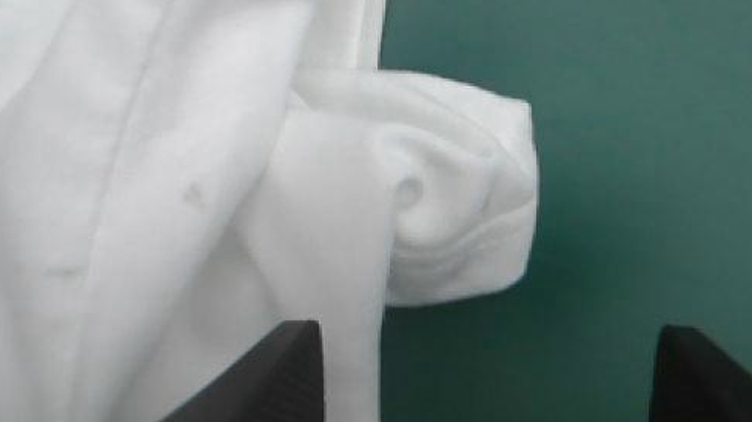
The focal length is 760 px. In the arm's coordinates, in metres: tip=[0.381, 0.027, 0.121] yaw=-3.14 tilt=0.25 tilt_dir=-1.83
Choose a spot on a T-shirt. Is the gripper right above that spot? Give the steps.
T-shirt: pixel (452, 191)
Spot straight below the gripper: (473, 302)
Offset right in the image ≈ -0.005 m
Offset up in the image ≈ 0.027 m
Image right, in the arm's axes = (cos(yaw), sin(yaw)) = (cos(-3.14), sin(-3.14)) = (-1.000, -0.002)
Image up, in the arm's axes = (-sin(yaw), cos(yaw)) = (0.002, -1.000)
Move = offset right × image right + offset up × image up = -0.005 × (-1.000, -0.002) + 0.027 × (0.002, -1.000) = (0.005, -0.027) m
Target = tip + move = (0.381, 0.027) + (0.005, -0.027) = (0.386, 0.000) m
Distance to move = √(0.005² + (-0.027)²) = 0.027 m
Lined up (within 0.02 m)? 0.027 ≥ 0.02, so no
